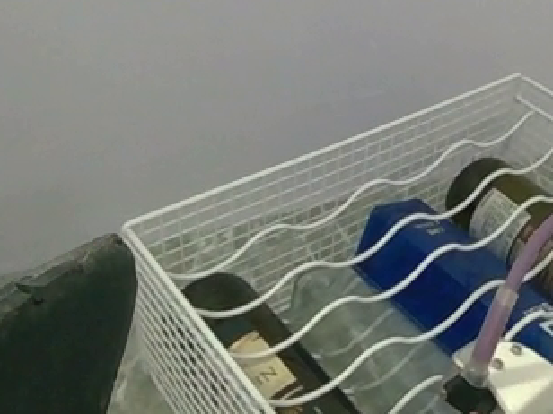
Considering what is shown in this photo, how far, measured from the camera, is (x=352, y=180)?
0.584 meters

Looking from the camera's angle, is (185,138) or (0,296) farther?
(185,138)

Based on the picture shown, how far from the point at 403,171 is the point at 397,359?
0.148 metres

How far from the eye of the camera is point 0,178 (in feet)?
2.108

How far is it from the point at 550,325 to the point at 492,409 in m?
0.205

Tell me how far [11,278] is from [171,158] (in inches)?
6.57

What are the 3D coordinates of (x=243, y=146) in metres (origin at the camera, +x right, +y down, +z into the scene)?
(-0.027, -0.054, 0.693)

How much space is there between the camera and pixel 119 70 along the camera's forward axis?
0.614 metres

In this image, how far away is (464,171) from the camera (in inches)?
26.10

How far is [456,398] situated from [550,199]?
1.022ft

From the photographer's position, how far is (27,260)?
697 mm

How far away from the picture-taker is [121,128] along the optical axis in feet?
2.117

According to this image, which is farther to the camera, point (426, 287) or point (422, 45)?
point (422, 45)

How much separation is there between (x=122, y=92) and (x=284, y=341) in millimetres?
243

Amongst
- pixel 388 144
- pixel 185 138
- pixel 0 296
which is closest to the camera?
pixel 0 296

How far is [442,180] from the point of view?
0.660m

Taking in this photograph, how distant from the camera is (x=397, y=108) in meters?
0.719

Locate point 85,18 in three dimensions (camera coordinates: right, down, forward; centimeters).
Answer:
(-13.6, -13.8, 58.1)

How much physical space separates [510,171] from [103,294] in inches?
22.57

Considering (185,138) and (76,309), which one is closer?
(76,309)

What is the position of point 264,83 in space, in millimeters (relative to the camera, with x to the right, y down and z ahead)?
(-8, -105, 659)

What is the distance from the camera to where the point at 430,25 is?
0.672m

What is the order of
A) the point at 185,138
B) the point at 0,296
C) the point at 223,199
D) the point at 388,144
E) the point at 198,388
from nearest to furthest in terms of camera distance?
the point at 0,296, the point at 198,388, the point at 223,199, the point at 388,144, the point at 185,138
